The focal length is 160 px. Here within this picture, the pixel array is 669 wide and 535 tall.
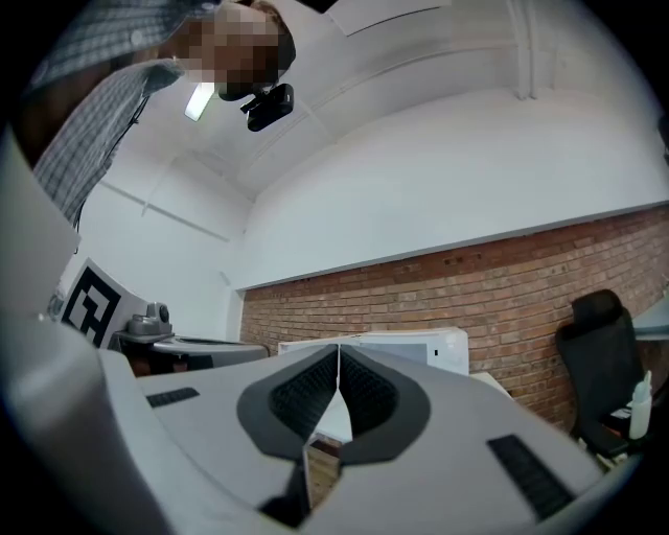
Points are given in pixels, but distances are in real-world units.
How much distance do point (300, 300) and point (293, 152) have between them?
1968 mm

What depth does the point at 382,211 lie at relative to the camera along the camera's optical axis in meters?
1.02

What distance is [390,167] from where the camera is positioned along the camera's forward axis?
1094mm

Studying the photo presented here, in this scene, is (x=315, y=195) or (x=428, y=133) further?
(x=315, y=195)

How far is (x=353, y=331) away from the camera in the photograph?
3.358ft

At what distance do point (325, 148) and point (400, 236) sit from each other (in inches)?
67.34

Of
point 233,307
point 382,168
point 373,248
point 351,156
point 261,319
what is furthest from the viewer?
point 233,307

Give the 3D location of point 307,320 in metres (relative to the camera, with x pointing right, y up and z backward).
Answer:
(-0.238, -0.450, -1.284)

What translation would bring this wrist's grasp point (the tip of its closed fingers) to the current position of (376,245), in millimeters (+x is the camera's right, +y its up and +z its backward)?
(262, 190, -862)

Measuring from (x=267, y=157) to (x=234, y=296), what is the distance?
205.3cm

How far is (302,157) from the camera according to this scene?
195.4 centimetres

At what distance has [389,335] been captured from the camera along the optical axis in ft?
1.90

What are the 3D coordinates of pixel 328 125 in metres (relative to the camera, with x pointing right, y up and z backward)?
(-0.089, 1.697, -1.529)

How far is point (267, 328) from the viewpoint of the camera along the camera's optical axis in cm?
157.0

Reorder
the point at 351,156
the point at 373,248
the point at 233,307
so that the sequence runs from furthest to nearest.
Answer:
the point at 233,307 > the point at 351,156 > the point at 373,248

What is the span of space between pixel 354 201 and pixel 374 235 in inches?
15.10

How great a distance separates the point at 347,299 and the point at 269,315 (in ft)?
3.26

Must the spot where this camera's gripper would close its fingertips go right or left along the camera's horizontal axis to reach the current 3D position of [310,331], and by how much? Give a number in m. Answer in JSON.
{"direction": "left", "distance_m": 0.198}

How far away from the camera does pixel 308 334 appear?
1230 mm

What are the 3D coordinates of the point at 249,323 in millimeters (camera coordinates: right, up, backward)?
(-1112, -724, -1818)

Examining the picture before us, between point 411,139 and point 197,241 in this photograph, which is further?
point 197,241

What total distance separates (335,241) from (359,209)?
0.997ft

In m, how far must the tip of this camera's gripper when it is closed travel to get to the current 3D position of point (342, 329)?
1.05

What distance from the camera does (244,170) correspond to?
2091 mm

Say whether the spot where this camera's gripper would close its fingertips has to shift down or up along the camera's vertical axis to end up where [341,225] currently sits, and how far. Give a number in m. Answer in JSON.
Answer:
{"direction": "up", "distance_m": 0.375}

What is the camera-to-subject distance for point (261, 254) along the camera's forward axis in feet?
5.86
